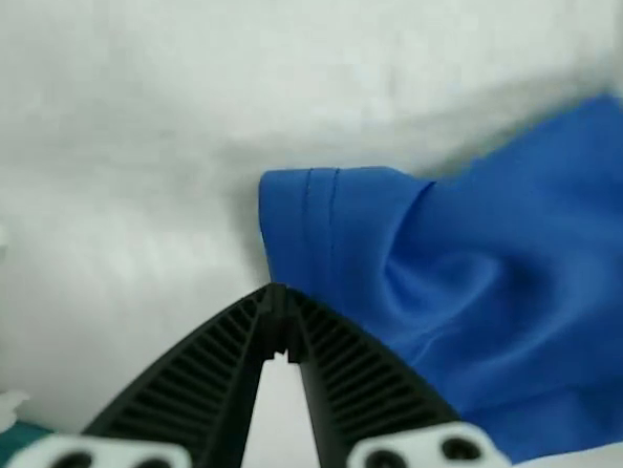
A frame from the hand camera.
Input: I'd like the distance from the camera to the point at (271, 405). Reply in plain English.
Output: The point at (271, 405) sits 19cm from the camera.
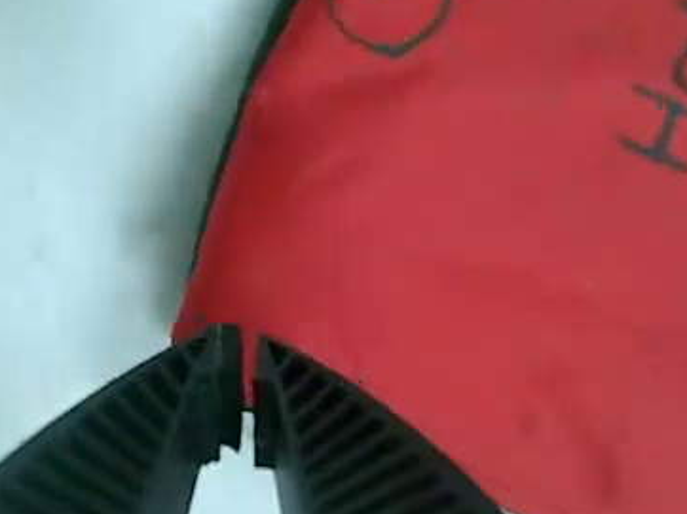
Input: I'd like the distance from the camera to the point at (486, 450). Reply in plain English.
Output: The point at (486, 450) sits 18cm from the camera.
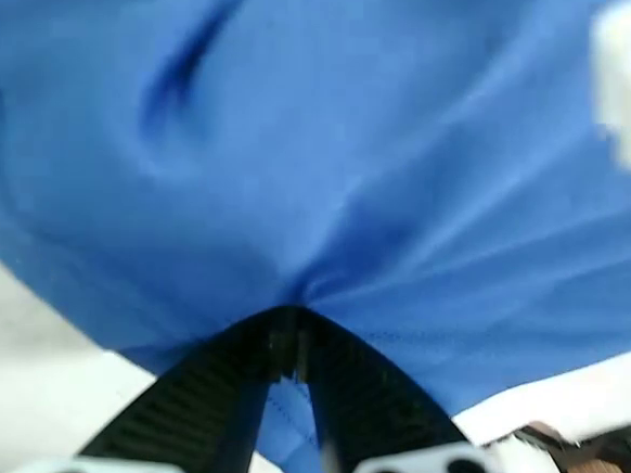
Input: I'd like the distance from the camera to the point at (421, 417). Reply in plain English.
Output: The point at (421, 417) sits 9cm from the camera.
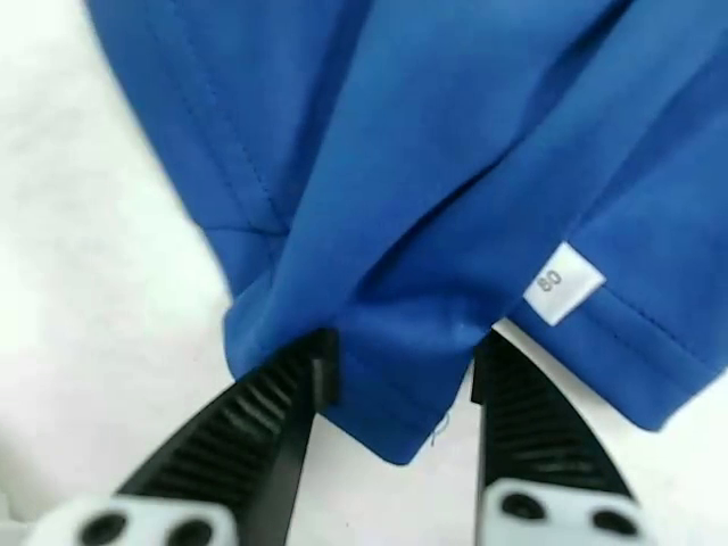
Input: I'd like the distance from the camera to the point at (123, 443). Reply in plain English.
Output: The point at (123, 443) sits 15cm from the camera.
